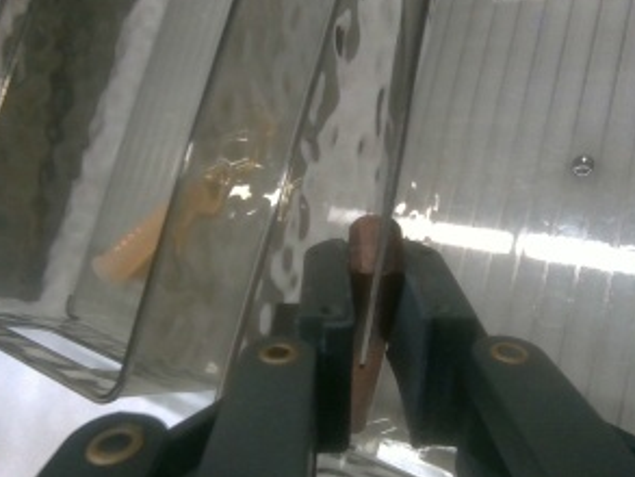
Let me check the distance from point <339, 389> to point <170, 226>. Report lengths in meters. Reply in plain English.
A straight line from point <339, 389> to point <170, 226> would be 0.110 m long.
Tell me which of point <98, 280> and point <261, 120> is more distant from the lens. Reply in plain English.
Of point <98, 280> and point <261, 120>, the more remote from the camera is point <98, 280>.
Distance between point <98, 280> and point <124, 92> please
Report lengths in meters. Reply in plain English.
The 3D distance between point <98, 280> and point <124, 92> comes to 0.125 m.
Along the viewing direction, how far away is point <124, 92>? Report lengths in meters. Reply in plain English.
The z-distance from the camera to point <124, 92> is 0.313 m.
If you measured from the camera, how much farther would point <85, 118> be than point <170, 226>? Report lengths in meters. Reply in plain English.
Point <85, 118> sits deeper in the scene than point <170, 226>, by 0.142 m.
What's the camera depth reading for point <339, 389>? Report lengths in meters. Reply in plain English.
Point <339, 389> has a depth from the camera of 0.073 m.
What depth would a depth sensor at the camera report for point <258, 76>? Report lengths in meters. Reply in plain English.
Point <258, 76> sits 0.191 m from the camera.
